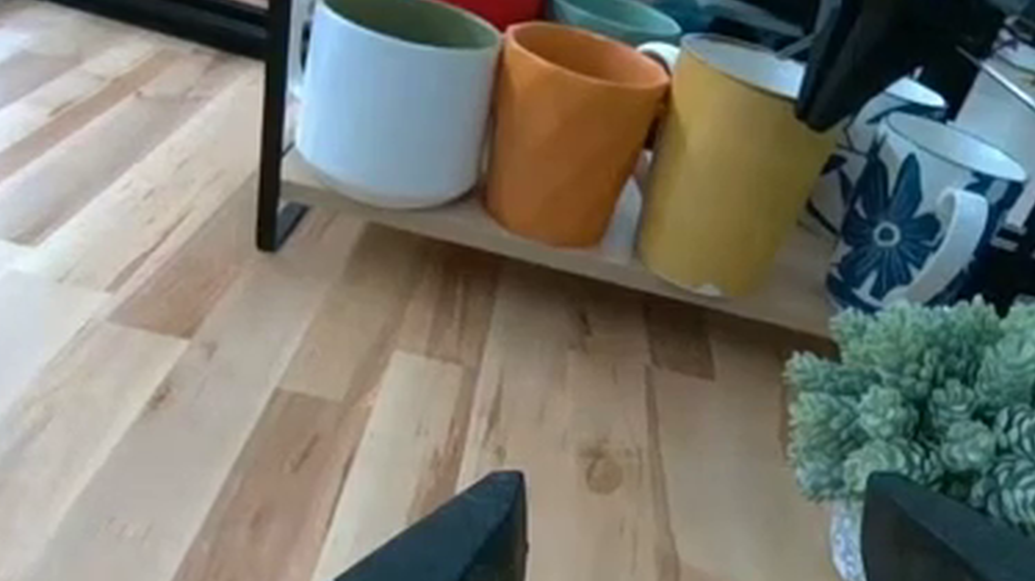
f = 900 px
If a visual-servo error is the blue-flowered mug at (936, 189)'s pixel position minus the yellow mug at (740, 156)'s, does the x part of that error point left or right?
right
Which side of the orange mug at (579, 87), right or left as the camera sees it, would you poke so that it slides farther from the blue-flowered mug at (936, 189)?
right
